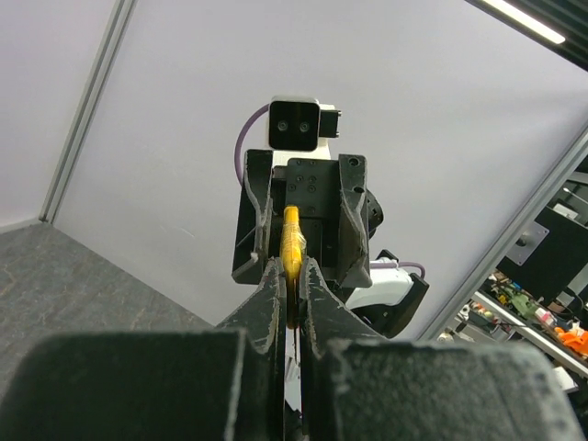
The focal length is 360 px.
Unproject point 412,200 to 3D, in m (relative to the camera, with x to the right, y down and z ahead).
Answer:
(0.261, -0.048, 0.835)

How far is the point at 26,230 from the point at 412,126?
0.951 metres

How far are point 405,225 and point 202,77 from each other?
1.940 ft

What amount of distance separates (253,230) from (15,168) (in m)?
0.835

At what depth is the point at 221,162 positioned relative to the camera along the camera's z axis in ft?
2.891

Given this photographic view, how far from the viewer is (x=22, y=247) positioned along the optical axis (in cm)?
81.6

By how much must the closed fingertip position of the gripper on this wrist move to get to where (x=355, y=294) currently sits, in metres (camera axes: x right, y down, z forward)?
(0.075, 0.076, 0.322)

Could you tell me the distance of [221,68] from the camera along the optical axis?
83.1 cm

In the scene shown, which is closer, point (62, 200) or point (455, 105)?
point (455, 105)

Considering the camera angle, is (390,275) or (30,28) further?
(30,28)

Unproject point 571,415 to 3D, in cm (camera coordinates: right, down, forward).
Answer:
(2.2, 1.6, 2.9)

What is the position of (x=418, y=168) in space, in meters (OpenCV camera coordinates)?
(0.270, -0.120, 0.816)

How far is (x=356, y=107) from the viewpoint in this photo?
805mm

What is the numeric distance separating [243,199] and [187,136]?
2.253ft

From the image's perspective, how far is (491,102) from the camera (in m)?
0.764

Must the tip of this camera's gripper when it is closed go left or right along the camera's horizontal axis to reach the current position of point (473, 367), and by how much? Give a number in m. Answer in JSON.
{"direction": "right", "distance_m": 0.018}

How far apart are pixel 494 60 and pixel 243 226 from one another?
0.749 m

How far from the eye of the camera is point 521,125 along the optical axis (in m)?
0.765

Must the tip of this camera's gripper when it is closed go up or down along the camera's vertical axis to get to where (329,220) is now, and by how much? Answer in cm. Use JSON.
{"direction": "up", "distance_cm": 2.0}

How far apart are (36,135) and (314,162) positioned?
0.817 m

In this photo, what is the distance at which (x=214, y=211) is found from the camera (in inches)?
35.89

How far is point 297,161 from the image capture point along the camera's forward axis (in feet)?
0.931

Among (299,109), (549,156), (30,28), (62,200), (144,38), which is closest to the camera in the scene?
(299,109)

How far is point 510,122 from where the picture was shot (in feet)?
2.517

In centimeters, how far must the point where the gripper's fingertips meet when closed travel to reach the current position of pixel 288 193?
13.1

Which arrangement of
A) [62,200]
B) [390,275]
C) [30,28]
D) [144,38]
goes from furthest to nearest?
[62,200] > [144,38] > [30,28] > [390,275]

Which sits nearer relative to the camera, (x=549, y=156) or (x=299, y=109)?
(x=299, y=109)
